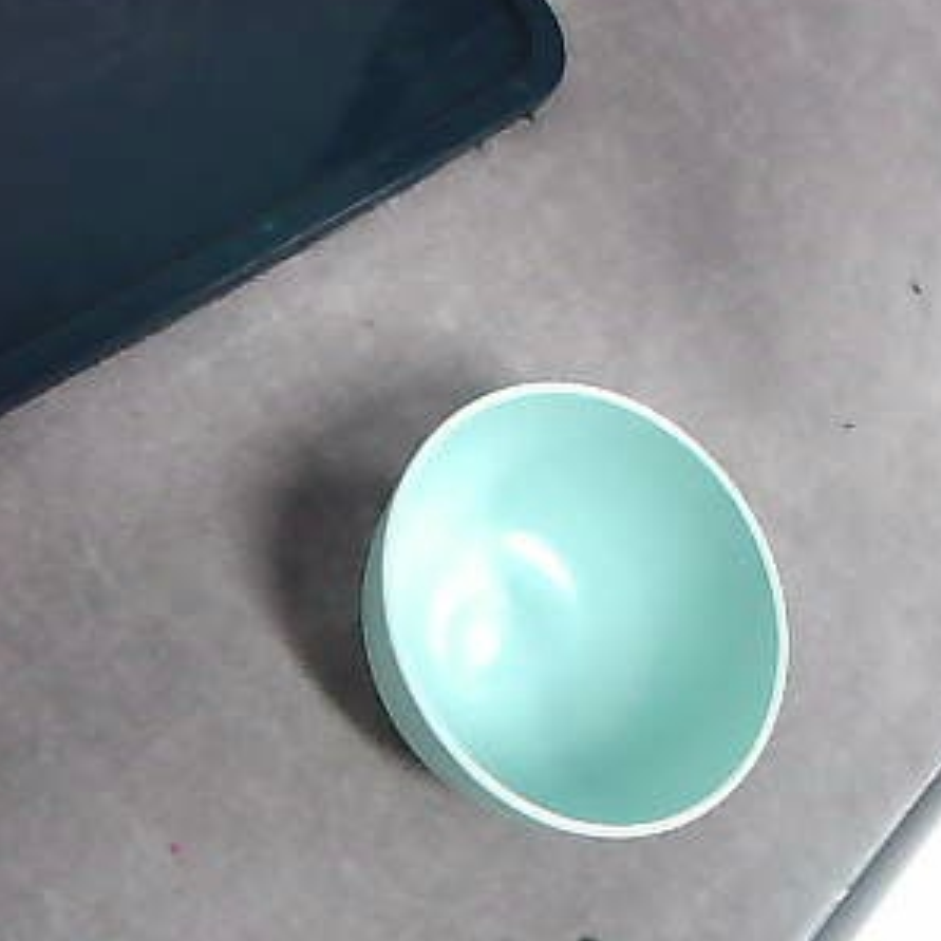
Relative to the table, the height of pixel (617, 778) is 2.0 centimeters.
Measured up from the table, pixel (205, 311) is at 0.0 centimeters.
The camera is 35.6 centimeters above the table.
